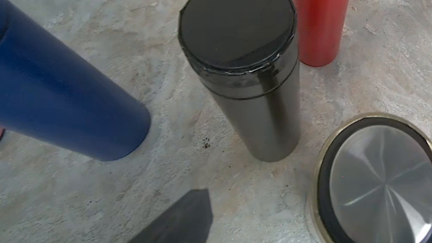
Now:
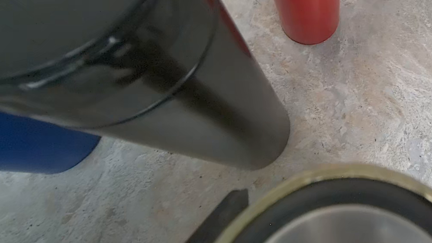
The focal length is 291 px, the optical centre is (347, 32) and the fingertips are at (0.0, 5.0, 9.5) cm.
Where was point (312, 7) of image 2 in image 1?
[322, 40]
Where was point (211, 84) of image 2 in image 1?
[281, 91]
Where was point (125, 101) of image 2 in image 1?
[249, 90]
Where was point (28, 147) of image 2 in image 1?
[105, 135]
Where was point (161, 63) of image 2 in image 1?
[273, 76]
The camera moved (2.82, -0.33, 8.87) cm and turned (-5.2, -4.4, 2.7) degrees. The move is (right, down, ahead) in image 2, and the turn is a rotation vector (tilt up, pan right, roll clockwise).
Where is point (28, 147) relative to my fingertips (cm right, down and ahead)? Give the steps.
Match in image 1: (105, 135)
Lens distortion: small
With the camera's turn undone = (105, 135) rotated by (5.2, 4.4, -2.7) degrees = (150, 111)
Shift in x = 150 − 28 = 122 px
Pixels from centre = 150 − 347 = -197 px
Depth = (focal length × move right − pixels from centre × move ahead) / shift = (291 × 2.82 − (-197) × 8.87) / 122 = (820.62 − (-1747.39)) / 122 = 2568.01 / 122 = 21.0 cm
Right of the camera ≈ -23.2 cm
Down from the camera ≈ 7.8 cm
Offset = (right, down, depth) − fingertips = (-23.2, 7.8, 21.0) − (0.0, 5.0, 9.5) = (-23.2, 2.8, 11.5) cm
If I closed now, would that point be between the fingertips? no
